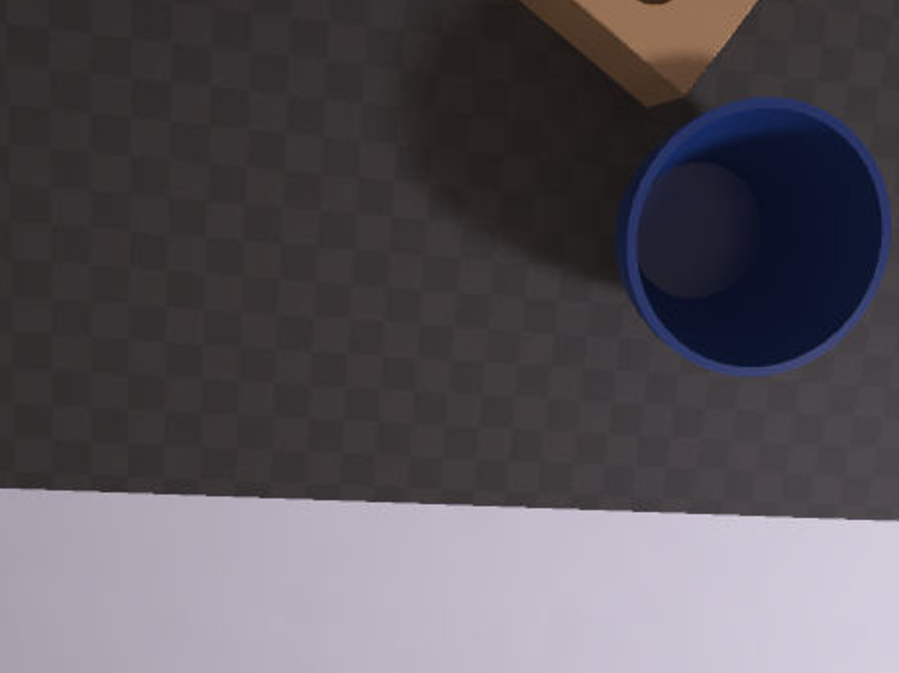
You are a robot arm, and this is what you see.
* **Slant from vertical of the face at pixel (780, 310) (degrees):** 16
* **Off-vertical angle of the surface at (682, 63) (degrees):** 90
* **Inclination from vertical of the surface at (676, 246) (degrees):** 90
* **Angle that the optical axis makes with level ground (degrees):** 79
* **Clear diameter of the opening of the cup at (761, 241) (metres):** 0.072
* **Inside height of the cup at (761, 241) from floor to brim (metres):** 0.051
